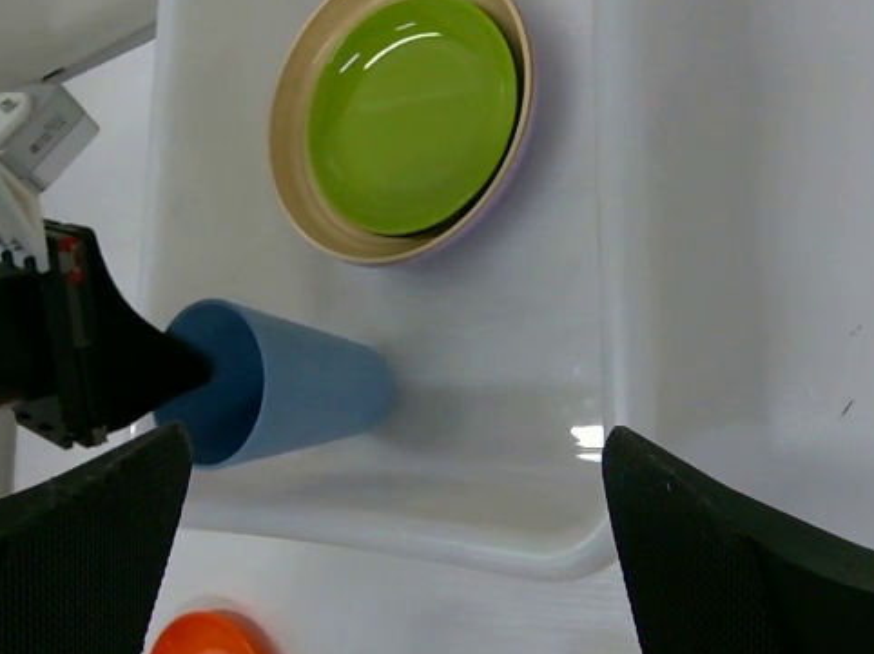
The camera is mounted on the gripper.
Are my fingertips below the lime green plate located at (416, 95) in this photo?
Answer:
yep
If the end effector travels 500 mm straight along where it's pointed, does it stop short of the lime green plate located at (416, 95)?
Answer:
nope
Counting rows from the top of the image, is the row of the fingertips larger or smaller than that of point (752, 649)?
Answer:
smaller
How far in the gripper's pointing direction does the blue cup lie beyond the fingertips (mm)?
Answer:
138 mm
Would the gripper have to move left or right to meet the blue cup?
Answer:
left
